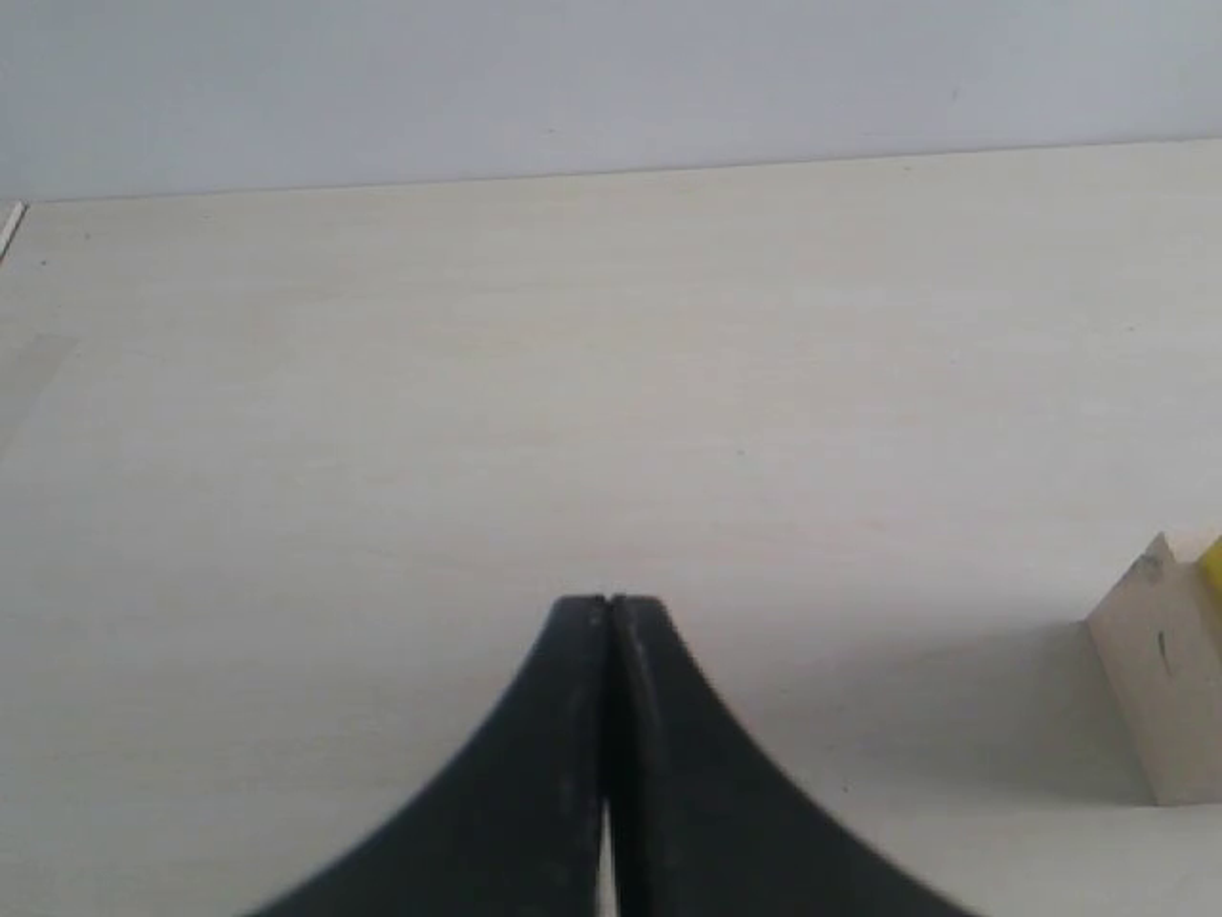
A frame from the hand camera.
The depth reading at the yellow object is 34.6 cm.
